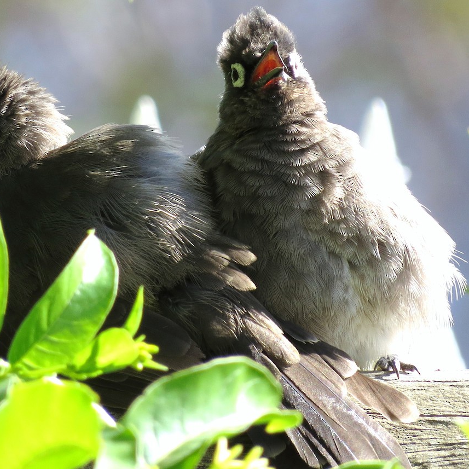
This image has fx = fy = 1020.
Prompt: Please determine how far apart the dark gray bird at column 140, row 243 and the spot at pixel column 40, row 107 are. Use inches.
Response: About 2.7 inches.

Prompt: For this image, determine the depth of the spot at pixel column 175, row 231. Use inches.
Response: About 10.9 inches.

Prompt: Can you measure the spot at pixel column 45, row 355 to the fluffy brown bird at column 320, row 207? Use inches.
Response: About 5.5 inches.

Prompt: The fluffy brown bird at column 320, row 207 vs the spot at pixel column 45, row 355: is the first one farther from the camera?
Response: Yes.

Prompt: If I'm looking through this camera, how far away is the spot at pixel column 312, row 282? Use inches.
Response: About 11.3 inches.

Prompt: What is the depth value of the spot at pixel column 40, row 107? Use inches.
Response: About 12.6 inches.

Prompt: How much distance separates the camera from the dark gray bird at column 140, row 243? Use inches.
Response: About 10.9 inches.

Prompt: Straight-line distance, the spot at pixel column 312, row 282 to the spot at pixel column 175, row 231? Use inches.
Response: About 1.7 inches.

